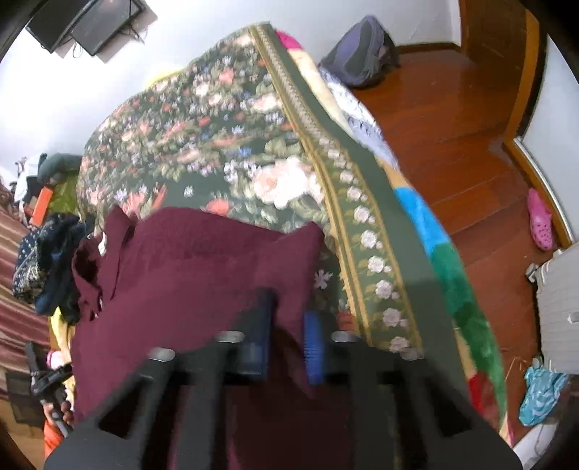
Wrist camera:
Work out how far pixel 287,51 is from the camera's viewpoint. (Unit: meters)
It's 0.375 m away.
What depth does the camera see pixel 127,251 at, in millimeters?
Looks like 179 mm.
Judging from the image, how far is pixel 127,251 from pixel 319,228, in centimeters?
Just about 18.0 cm.
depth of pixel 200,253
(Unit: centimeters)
It's about 14.2 cm away.
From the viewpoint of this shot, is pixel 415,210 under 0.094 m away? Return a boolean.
false
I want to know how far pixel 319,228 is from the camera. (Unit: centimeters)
I'd estimate 12.9 cm.
